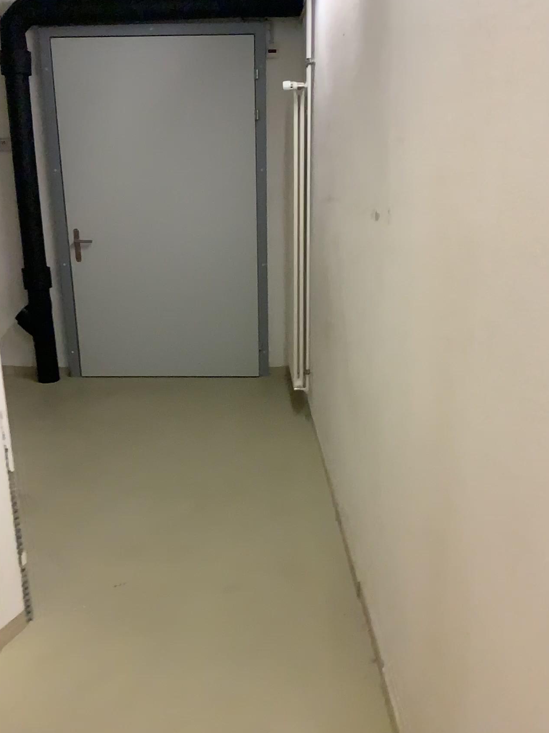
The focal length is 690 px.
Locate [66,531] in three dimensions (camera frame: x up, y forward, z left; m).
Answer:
(-0.70, 2.92, 0.88)

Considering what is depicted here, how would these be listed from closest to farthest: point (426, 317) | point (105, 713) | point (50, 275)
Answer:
point (426, 317) < point (105, 713) < point (50, 275)

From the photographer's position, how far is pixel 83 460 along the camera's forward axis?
3670 mm

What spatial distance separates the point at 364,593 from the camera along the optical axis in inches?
88.6

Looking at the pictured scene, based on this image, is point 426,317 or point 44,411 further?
point 44,411

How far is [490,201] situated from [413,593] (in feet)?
3.06

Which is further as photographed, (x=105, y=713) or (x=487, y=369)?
(x=105, y=713)

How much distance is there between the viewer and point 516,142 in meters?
0.94

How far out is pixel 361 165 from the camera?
7.22 ft

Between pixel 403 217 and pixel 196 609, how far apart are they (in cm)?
153

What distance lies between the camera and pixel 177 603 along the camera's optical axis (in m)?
2.42

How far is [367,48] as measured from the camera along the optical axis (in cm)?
206

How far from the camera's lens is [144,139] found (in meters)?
4.69

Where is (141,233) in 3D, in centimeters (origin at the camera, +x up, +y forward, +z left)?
(94, 486, 94)

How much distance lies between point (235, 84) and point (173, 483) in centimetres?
274

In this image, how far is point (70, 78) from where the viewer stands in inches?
181

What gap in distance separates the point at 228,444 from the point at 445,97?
2830 mm

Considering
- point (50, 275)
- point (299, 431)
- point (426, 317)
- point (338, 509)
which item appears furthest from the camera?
point (50, 275)

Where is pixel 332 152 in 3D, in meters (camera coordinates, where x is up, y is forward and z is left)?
(0.90, 2.90, -0.24)

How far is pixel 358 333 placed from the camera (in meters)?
2.32

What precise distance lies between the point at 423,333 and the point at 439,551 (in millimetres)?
447

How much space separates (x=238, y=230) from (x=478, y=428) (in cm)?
391

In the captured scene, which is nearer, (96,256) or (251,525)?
(251,525)
